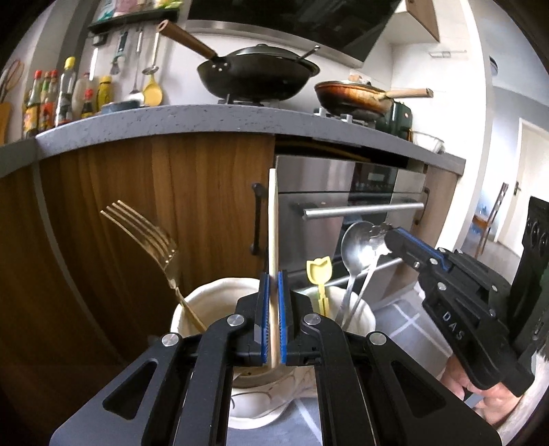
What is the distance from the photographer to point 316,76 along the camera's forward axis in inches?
33.22

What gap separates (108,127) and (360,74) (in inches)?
49.01

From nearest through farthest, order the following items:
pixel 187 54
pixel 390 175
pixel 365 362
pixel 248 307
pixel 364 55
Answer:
pixel 365 362 < pixel 248 307 < pixel 390 175 < pixel 187 54 < pixel 364 55

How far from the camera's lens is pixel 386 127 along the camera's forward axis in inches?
37.24

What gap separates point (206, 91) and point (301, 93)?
1.469 feet

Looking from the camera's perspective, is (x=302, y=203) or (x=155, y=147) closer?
(x=155, y=147)

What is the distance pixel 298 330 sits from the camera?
76mm

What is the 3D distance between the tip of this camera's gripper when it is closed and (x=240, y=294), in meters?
0.035

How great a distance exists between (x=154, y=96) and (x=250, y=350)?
2.924ft

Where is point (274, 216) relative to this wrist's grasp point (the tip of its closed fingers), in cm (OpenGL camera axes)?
(0.0, 4.2, -2.4)

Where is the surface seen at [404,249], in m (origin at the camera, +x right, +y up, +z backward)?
(0.100, -0.017, -0.141)

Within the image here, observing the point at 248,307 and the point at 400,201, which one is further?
the point at 400,201

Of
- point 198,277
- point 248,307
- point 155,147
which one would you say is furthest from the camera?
point 198,277

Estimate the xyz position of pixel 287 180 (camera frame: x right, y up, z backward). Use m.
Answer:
(0.025, 0.090, -0.406)

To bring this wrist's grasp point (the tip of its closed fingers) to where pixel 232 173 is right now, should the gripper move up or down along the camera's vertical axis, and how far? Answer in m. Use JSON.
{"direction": "up", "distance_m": 0.128}

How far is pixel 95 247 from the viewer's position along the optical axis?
29.7 centimetres

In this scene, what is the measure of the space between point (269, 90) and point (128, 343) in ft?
2.674

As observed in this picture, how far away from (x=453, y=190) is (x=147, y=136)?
1.233 meters

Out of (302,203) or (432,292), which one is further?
(302,203)

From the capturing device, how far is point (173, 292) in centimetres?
41.2

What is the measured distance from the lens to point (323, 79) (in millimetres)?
861

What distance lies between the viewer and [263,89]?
1.609 ft

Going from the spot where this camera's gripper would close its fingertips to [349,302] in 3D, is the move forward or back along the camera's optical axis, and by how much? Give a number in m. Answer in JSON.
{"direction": "forward", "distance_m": 0.061}

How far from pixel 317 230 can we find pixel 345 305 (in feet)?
1.029

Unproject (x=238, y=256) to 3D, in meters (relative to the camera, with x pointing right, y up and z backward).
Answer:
(-0.076, -0.061, -0.438)

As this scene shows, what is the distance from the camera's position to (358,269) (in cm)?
19.4

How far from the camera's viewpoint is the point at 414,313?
0.307 meters
